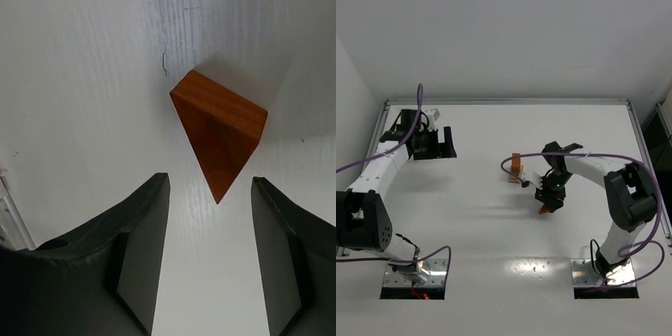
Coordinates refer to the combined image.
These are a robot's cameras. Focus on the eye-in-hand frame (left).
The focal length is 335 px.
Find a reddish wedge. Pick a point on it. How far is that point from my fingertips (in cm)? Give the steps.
Where the fingertips would meet: pixel (207, 185), depth ≈ 14.9 cm
Reddish wedge: pixel (220, 128), depth ≈ 13.6 cm
Forward = object depth − fingertip depth = 13.6 − 14.9 = -1.3 cm
Right of the fingertips ≈ 0.6 cm
Down from the fingertips ≈ -2.5 cm
Distance = √(forward² + right² + down²) = √((-1.3)² + 0.6² + (-2.5)²) = 2.9 cm
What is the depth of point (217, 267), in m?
0.224
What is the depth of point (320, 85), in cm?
14.4
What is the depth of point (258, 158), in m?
0.172
